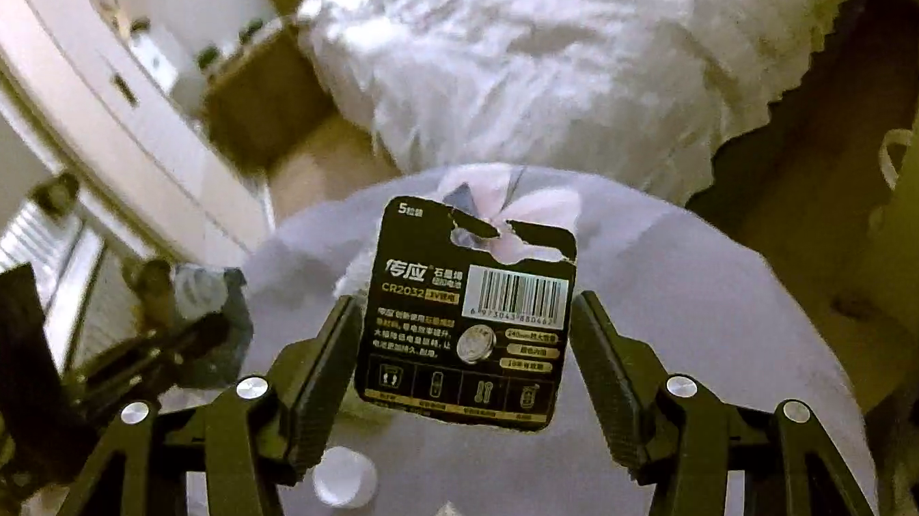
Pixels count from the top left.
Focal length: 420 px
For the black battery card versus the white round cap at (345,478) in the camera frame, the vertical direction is up.
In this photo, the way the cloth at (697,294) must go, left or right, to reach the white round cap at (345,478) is left.
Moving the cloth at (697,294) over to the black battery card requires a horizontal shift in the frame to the left.
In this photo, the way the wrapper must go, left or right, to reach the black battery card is right.
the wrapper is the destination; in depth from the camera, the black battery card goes farther
